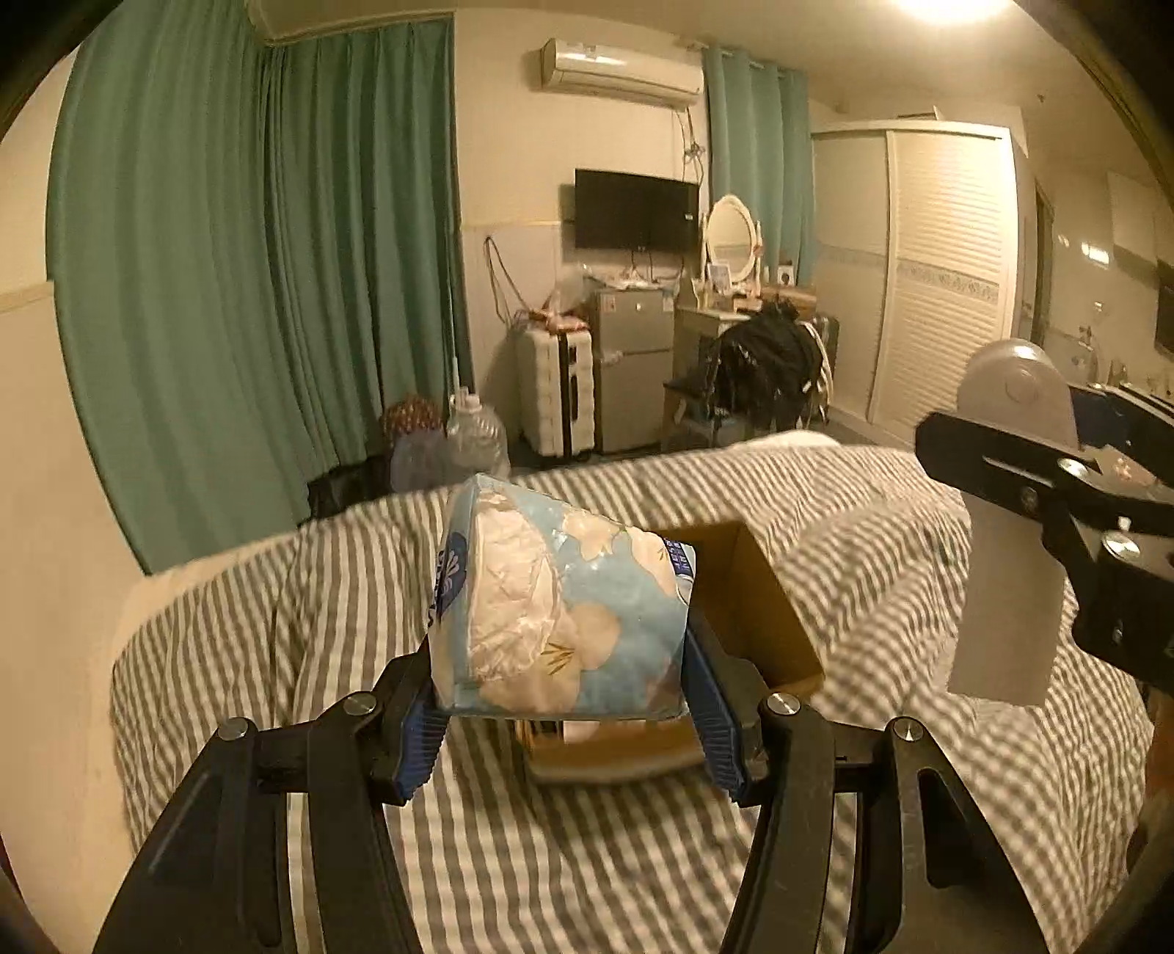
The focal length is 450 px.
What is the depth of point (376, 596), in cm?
38.8
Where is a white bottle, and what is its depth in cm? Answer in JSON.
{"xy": [478, 448], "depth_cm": 171.3}
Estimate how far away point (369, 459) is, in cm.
222.2
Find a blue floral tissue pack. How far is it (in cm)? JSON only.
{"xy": [560, 607], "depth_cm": 7.9}
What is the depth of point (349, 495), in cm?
193.5
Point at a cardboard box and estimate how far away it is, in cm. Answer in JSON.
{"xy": [739, 594], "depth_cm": 41.0}
